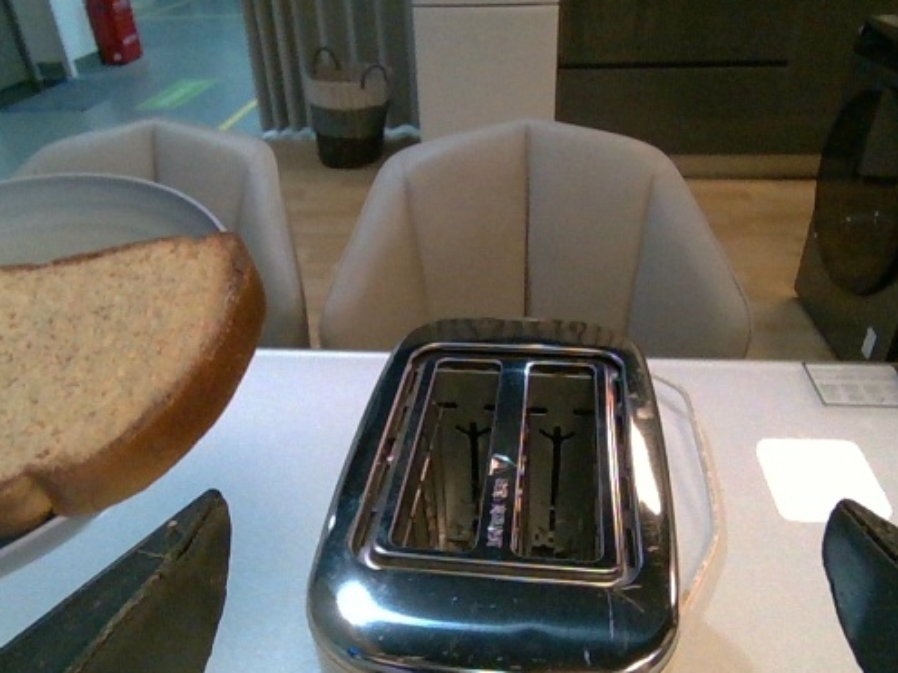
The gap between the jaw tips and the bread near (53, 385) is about 18.3 cm.
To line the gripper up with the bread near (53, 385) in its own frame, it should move 13.6 cm left and 4.9 cm down.
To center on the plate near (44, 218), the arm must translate left.
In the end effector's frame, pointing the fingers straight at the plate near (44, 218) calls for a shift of 19.2 cm left and 3.4 cm down.
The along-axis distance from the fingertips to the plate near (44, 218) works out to 22.5 cm.
